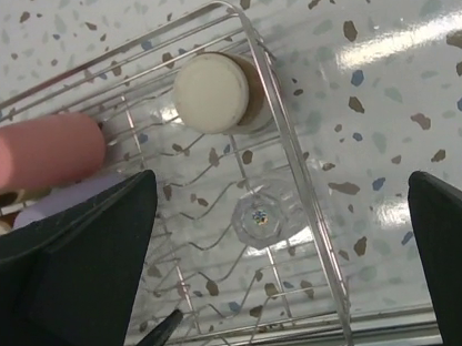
* **the dish rack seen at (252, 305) left/right of gripper:** Left.
* **the dish rack distance along gripper axis:** 7.4 cm.
